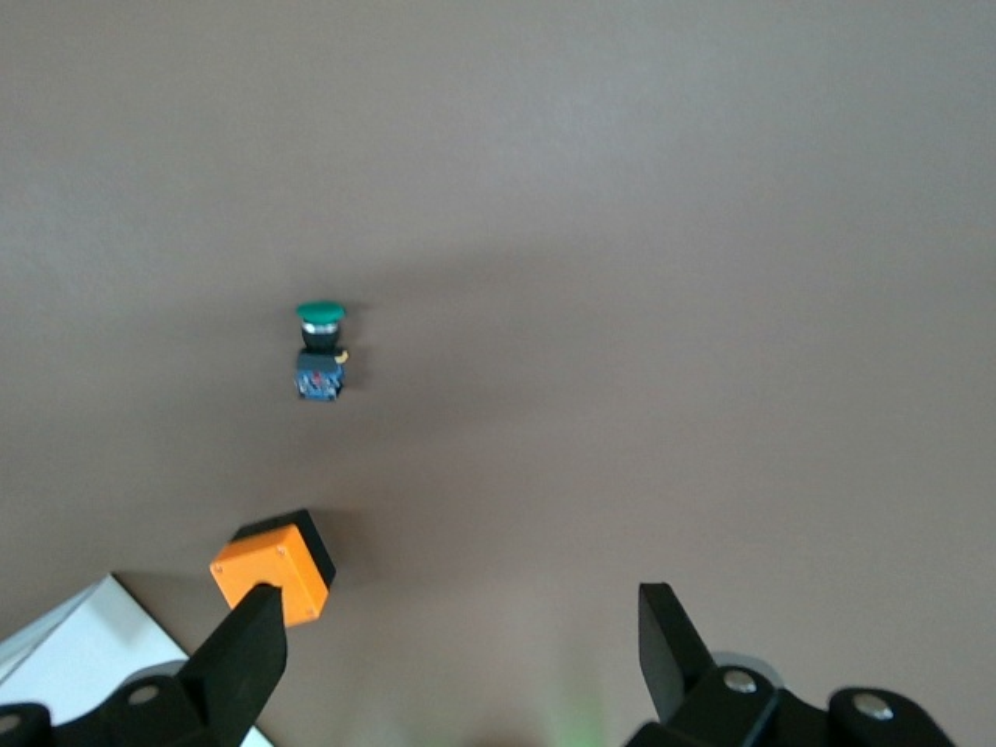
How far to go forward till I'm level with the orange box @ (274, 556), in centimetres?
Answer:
Moving straight along its axis, the tool tip reaches the level of the orange box @ (274, 556) after 33.8 cm.
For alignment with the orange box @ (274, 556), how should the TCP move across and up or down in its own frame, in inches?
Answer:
To center the orange box @ (274, 556) on the tool axis, the gripper moves 7.1 in left and 5.3 in down.
